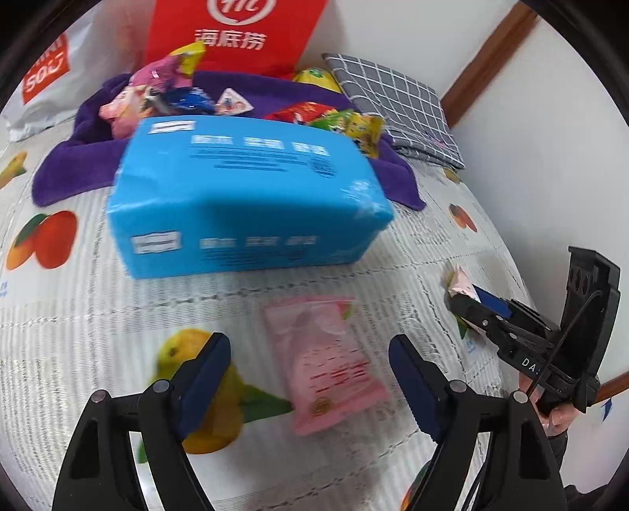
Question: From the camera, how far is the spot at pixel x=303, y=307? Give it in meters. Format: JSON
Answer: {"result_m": 0.131}

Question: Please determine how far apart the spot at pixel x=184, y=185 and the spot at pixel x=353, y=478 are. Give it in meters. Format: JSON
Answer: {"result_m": 0.170}

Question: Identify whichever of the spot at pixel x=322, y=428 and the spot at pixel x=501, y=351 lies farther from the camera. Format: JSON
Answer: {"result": "spot at pixel x=501, y=351"}

